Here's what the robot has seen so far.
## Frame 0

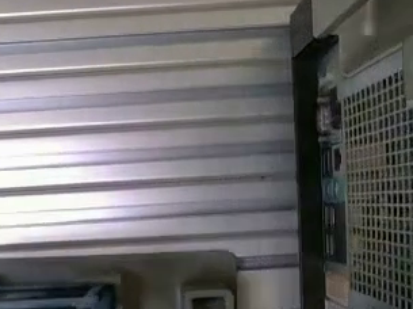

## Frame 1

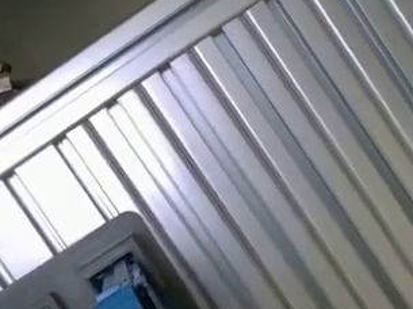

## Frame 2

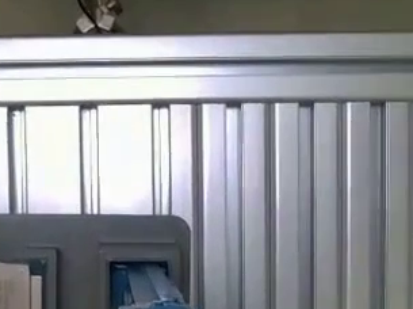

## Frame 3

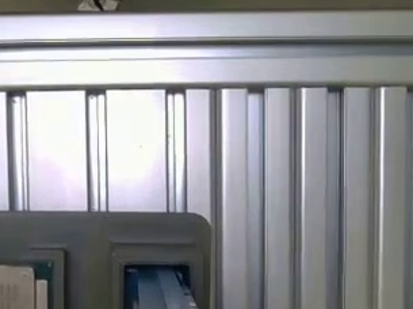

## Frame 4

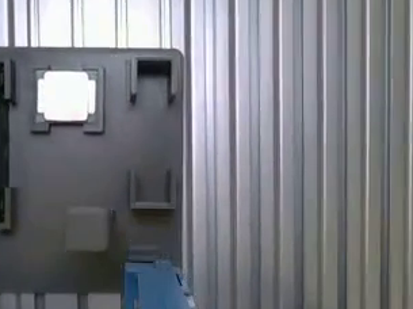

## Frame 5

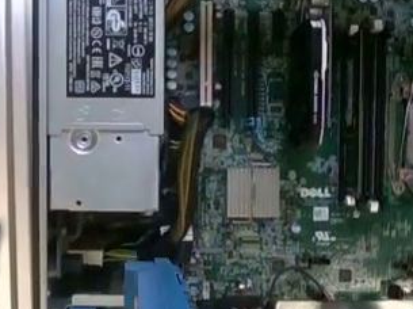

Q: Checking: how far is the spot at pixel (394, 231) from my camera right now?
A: 48.3cm
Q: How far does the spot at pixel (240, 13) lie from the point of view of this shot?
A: 47.4cm
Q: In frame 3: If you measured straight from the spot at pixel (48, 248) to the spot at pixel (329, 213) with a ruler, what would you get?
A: 14.2cm
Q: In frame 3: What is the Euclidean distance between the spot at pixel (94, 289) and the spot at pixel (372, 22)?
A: 19.0cm
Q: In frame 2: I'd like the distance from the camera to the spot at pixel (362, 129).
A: 31.1cm
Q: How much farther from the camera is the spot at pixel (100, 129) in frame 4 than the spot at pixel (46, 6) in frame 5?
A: 15.5cm
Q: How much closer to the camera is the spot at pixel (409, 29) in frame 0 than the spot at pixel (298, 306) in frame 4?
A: 25.0cm
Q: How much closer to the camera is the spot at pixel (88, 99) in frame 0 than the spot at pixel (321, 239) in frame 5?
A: 10.6cm
